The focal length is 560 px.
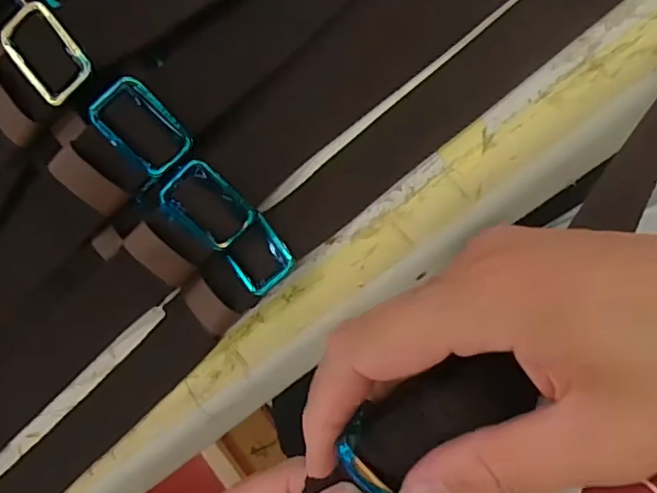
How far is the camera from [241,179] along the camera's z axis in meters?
0.305

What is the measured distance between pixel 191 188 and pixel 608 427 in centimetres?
22.3

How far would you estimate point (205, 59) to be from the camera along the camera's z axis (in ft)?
0.973

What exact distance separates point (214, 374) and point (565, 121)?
24.2 centimetres

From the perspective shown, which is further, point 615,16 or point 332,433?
point 615,16

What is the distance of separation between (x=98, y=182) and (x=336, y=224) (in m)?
0.124

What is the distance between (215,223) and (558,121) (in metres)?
0.186

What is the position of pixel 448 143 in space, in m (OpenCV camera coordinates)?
(0.065, -0.055, 0.295)

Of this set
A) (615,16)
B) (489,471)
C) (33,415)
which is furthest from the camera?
(33,415)

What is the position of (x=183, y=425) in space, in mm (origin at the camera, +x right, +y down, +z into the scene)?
(-86, 108, 341)

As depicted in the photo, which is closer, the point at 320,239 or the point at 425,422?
the point at 425,422

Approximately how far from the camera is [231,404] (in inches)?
13.30

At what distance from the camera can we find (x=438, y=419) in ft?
0.583

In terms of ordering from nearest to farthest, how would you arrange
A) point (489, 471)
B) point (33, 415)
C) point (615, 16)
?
point (489, 471) < point (615, 16) < point (33, 415)

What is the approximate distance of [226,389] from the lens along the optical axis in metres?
0.332

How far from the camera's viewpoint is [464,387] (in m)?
0.175

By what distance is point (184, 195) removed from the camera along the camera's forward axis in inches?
11.51

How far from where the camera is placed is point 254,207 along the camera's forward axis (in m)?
0.310

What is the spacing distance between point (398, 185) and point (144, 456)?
228mm

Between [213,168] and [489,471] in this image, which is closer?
[489,471]

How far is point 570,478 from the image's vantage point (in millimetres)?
145

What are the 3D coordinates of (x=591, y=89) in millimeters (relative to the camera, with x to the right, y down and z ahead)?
(135, -80, 275)
